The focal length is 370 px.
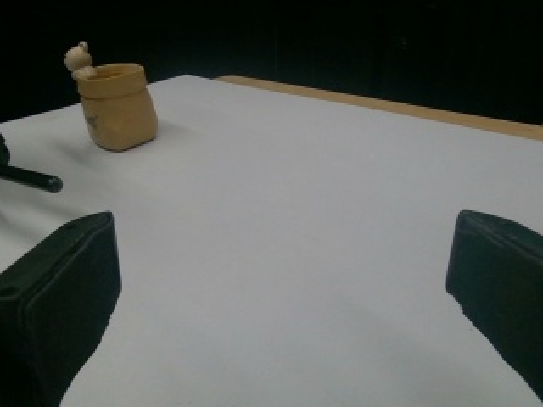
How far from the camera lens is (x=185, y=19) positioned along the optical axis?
1.173m

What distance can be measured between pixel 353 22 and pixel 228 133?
1.236 m

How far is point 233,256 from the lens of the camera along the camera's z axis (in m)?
0.234

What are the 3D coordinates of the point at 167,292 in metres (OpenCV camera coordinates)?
(-0.060, 0.051, 0.209)

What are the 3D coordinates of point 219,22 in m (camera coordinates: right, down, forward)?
(-0.187, -0.648, 1.309)

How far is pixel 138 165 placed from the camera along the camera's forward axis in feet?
1.178

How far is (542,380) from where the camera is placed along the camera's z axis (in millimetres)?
72

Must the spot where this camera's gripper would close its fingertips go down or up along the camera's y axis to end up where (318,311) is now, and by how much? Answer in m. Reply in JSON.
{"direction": "down", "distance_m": 0.048}

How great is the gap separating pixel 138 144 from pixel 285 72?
1.296 metres

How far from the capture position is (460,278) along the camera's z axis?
0.305 ft

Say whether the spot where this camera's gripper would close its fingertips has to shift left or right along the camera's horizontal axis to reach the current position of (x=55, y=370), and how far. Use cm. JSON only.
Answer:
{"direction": "left", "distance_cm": 3.9}

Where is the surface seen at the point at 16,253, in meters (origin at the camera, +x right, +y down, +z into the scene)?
(-0.178, 0.035, 0.244)

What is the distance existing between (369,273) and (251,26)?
1.450 metres

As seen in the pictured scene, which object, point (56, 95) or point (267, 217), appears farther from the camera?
point (56, 95)

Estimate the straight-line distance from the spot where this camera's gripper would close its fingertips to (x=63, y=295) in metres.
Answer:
0.063

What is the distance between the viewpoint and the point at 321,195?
11.50 inches

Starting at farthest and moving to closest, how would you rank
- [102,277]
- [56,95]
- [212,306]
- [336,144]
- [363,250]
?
[56,95]
[336,144]
[363,250]
[212,306]
[102,277]

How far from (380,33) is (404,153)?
1.284 m

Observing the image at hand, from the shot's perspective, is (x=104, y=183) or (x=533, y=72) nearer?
(x=104, y=183)

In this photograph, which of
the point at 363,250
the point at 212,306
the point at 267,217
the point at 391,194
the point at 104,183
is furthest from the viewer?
the point at 104,183

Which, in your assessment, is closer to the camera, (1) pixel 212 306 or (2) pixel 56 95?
(1) pixel 212 306

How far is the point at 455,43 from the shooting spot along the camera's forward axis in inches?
61.64

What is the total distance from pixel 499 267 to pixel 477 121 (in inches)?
16.91

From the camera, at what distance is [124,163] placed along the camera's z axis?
364 mm

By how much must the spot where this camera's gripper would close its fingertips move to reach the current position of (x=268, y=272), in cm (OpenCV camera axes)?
(-0.4, 3.2, 10.8)

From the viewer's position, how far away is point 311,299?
0.201 metres

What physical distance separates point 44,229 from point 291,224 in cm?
18.6
